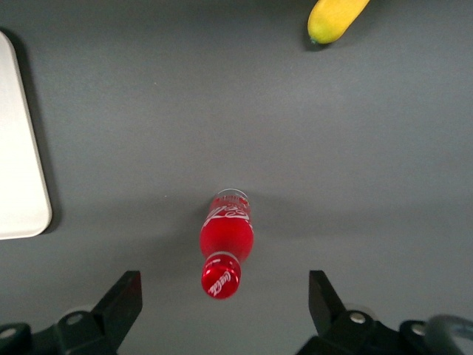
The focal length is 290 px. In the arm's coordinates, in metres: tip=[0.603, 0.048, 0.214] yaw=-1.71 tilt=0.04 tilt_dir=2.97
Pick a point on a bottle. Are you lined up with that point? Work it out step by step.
Bottle: pixel (225, 238)
Spot straight below the gripper: (229, 221)
Error right in the image ≈ -0.003 m
Error up in the image ≈ -0.007 m
Image right, in the arm's axes = (cos(yaw), sin(yaw)) = (cos(-1.71), sin(-1.71)) = (-0.139, -0.990)
Image up, in the arm's axes = (-sin(yaw), cos(yaw)) = (0.990, -0.139)
Move = error right × image right + error up × image up = -0.003 × (-0.139, -0.990) + (-0.007) × (0.990, -0.139) = (-0.007, 0.004) m
Goal = tip + move = (0.603, 0.048) + (-0.007, 0.004) = (0.596, 0.052) m
Length of the move = √((-0.007)² + 0.004²) = 0.008 m
Lined up (within 0.02 m)? 0.008 < 0.02, so yes
